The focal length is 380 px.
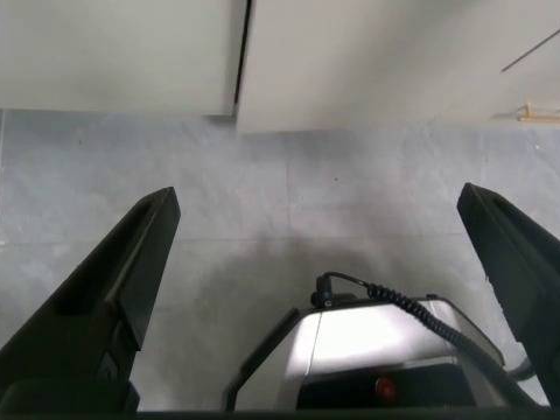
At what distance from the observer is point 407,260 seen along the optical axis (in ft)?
2.696

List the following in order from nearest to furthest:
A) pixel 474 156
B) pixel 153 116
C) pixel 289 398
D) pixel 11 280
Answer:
1. pixel 289 398
2. pixel 11 280
3. pixel 153 116
4. pixel 474 156

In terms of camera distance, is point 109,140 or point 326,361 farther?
point 109,140

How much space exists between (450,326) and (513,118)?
50.1 centimetres

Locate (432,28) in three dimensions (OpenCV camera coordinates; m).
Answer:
(0.197, -0.235, 0.488)

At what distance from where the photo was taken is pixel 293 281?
772 millimetres

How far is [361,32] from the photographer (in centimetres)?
48.7

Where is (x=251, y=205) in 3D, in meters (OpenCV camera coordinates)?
(-0.059, -0.009, 0.788)

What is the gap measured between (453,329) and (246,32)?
510mm

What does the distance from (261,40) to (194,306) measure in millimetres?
489

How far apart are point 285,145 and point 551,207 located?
2.269ft

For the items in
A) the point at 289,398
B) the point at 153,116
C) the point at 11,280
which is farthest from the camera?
the point at 153,116

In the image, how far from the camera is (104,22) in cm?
43.8

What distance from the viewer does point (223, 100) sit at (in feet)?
2.130

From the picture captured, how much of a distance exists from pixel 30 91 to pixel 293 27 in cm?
39.7

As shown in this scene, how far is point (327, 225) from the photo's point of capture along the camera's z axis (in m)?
0.806

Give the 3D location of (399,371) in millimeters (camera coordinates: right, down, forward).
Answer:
(174, 236, 547)

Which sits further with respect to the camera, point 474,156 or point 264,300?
point 474,156

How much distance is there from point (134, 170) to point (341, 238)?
43.9 cm

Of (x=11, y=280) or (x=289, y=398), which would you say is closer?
(x=289, y=398)

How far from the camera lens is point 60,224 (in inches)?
28.12

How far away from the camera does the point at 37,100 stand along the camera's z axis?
0.596 meters

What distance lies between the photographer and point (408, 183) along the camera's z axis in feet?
2.820
